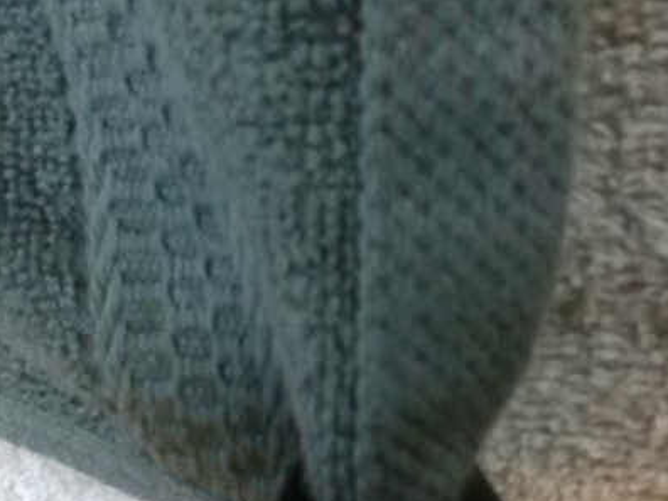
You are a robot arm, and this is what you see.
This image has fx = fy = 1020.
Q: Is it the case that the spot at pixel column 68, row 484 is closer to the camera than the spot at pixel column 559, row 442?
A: no
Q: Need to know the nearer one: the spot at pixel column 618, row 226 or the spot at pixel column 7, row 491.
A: the spot at pixel column 618, row 226
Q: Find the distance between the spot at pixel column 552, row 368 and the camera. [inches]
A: about 4.8 in
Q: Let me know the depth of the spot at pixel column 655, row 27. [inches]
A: about 4.2 in
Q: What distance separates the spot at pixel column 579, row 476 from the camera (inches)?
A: about 4.9 in
